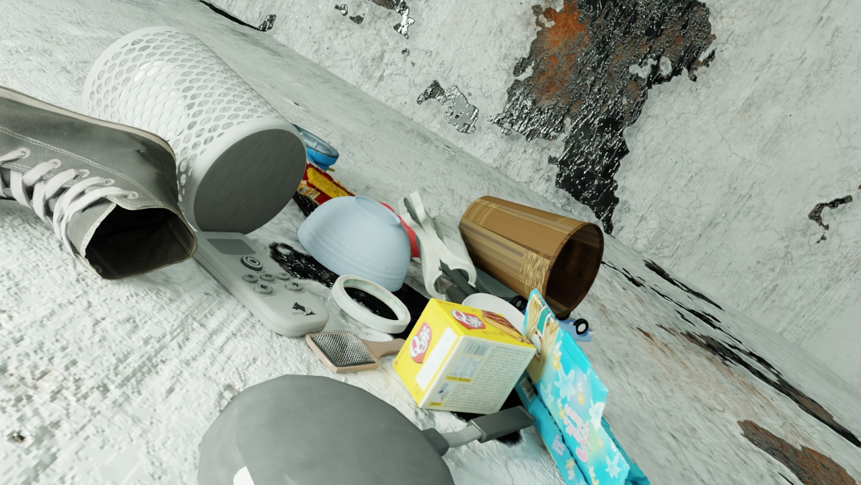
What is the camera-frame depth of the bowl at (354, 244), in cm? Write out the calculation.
Opposite edges: (298, 228), (409, 263)
Physical span across the view: about 14.7 cm
Span in pixels = sqrt((409 - 298)^2 + (263 - 228)^2) = 116 px
Focal length: about 620 px
Distance = focal length * physical span / span in pixels = 620 * 14.7 / 116 = 78.6 cm
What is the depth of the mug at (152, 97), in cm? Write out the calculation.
Opposite edges: (169, 63), (169, 144)
Physical span across the view: about 10.5 cm
Span in pixels = 144 - 63 = 81 px
Distance = focal length * physical span / span in pixels = 620 * 10.5 / 81 = 80.4 cm
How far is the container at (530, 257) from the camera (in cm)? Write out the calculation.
Opposite edges: (467, 208), (593, 283)
Physical span across the view: about 20.2 cm
Span in pixels = sqrt((593 - 467)^2 + (283 - 208)^2) = 147 px
Distance = focal length * physical span / span in pixels = 620 * 20.2 / 147 = 85.2 cm
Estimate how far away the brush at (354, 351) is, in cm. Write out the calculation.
Opposite edges: (305, 340), (404, 340)
Physical span across the view: about 9.4 cm
Span in pixels = 404 - 305 = 99 px
Distance = focal length * physical span / span in pixels = 620 * 9.4 / 99 = 58.9 cm
